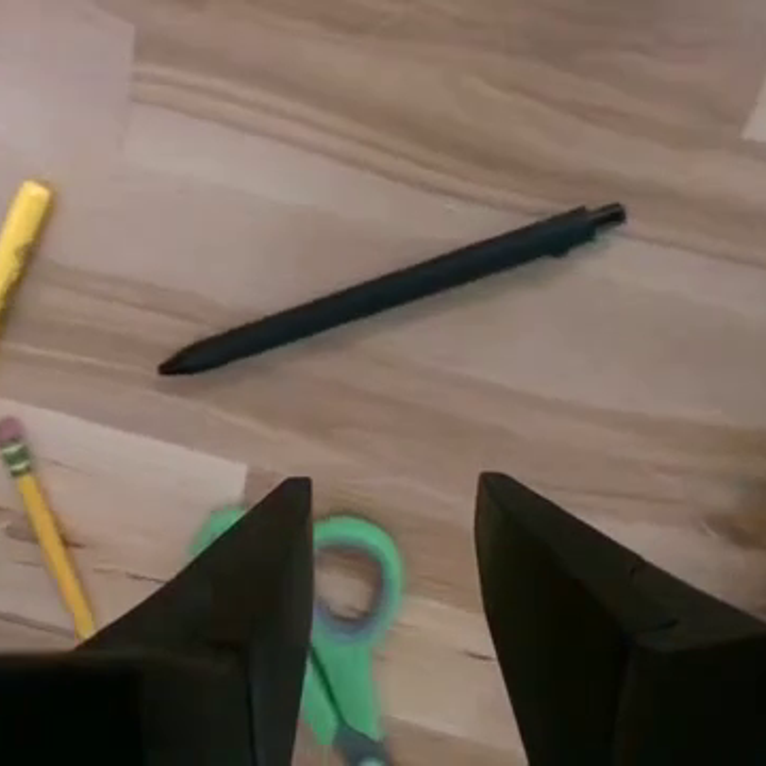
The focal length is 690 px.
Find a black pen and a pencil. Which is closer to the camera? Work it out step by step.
Black pen: at (571, 230), depth ≈ 18.7 cm
Pencil: at (7, 433), depth ≈ 23.9 cm
Comparison: 18.7 < 23.9
Answer: black pen
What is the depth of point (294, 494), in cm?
9.6
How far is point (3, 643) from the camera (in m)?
0.276
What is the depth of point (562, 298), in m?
0.199
